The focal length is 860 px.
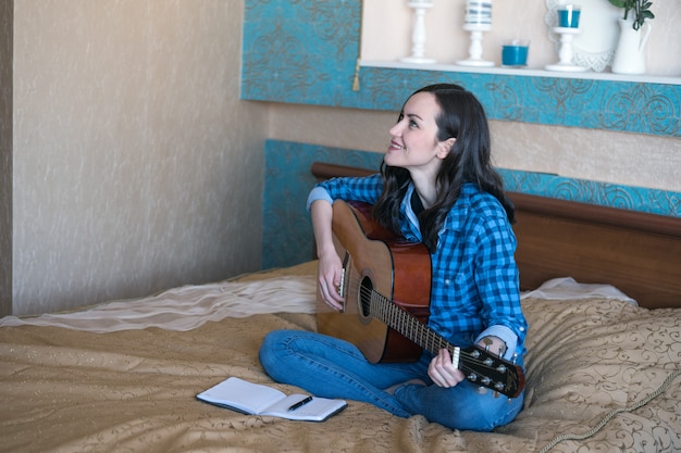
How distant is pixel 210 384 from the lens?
1.92 metres

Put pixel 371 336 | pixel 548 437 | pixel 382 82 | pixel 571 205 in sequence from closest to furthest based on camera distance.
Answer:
1. pixel 548 437
2. pixel 371 336
3. pixel 571 205
4. pixel 382 82

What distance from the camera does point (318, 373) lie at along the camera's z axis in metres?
1.93

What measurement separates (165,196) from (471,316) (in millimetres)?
1560

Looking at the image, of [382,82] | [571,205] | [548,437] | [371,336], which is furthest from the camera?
[382,82]

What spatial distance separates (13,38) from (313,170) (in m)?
1.19

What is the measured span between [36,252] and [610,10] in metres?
1.89

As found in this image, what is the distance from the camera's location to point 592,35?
8.50 ft

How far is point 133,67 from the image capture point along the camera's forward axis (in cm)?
288

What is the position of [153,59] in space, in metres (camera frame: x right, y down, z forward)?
(-0.64, -0.58, 2.96)

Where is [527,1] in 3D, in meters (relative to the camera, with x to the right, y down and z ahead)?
(0.59, -0.71, 2.72)

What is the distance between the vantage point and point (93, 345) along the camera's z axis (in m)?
2.08

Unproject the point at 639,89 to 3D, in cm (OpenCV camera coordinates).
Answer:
(84, -39, 241)

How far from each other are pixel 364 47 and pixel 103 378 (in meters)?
1.62

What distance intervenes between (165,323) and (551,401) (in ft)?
3.39

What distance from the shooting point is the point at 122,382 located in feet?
6.13

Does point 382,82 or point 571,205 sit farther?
point 382,82

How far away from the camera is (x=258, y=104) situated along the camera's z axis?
3.46 m

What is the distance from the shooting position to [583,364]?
193 centimetres

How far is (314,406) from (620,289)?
42.1 inches

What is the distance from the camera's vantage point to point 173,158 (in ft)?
10.3

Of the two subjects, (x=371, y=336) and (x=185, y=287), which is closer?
(x=371, y=336)

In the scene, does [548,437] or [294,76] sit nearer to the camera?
[548,437]
